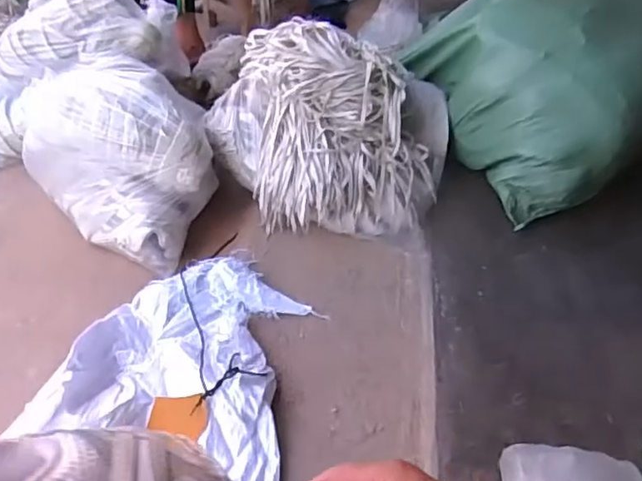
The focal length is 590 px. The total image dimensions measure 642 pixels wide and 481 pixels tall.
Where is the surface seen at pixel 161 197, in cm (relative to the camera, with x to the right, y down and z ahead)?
(-32.8, -8.8, 120.4)

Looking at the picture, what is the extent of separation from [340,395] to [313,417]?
0.062 meters

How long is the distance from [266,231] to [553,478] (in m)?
0.768

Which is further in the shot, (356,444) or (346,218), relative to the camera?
(346,218)

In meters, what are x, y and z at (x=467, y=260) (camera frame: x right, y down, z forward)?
(0.310, 0.042, 1.266)

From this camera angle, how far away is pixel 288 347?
1.073 metres

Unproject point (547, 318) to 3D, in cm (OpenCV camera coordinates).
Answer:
(46.3, 16.0, 122.4)

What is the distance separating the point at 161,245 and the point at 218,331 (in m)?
0.247

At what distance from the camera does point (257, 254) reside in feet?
4.086

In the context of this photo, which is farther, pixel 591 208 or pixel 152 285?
pixel 591 208

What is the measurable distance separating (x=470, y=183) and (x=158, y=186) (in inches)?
29.58

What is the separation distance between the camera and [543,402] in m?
1.006

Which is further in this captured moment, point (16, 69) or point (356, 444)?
point (16, 69)

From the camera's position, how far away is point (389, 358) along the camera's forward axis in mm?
1076

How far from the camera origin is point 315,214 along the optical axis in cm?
124.8

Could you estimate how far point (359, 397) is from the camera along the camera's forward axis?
1.010m

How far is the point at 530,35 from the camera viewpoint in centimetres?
128.0

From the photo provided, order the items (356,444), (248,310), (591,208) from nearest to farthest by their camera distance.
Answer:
(356,444), (248,310), (591,208)

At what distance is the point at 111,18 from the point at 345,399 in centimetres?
107.3

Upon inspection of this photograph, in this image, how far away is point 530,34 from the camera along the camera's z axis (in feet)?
4.200

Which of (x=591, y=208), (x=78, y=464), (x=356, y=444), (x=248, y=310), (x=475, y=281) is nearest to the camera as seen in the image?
(x=78, y=464)

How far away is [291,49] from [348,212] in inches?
14.37

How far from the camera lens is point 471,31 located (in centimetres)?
135.4
